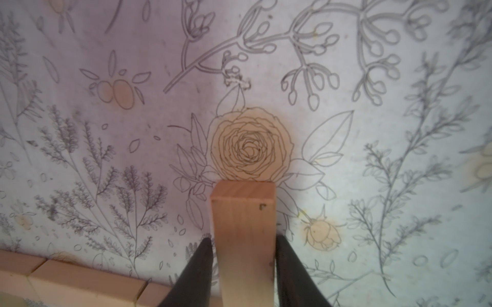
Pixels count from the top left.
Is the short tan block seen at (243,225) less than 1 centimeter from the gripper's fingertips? no
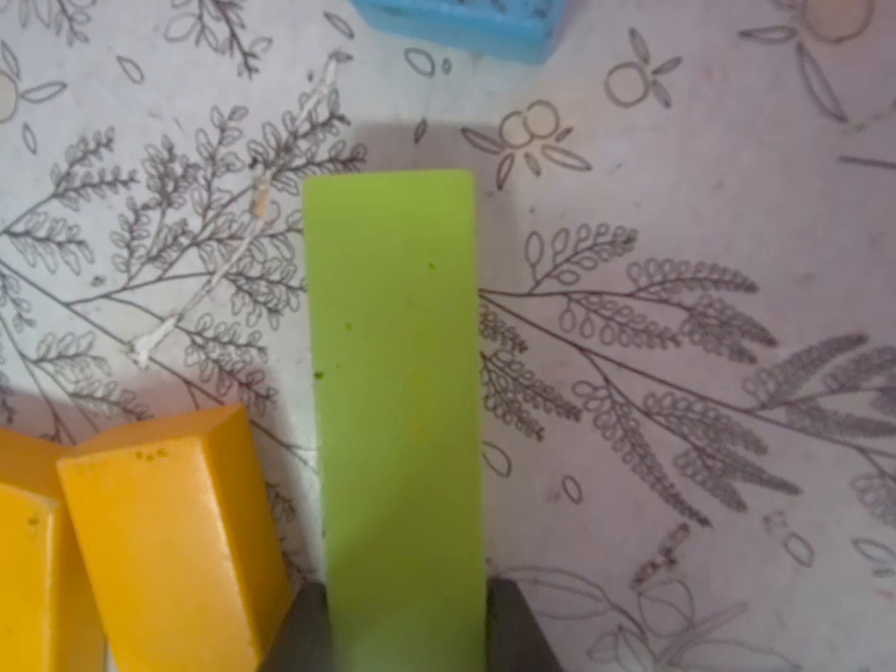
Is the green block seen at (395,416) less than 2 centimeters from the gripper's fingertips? no
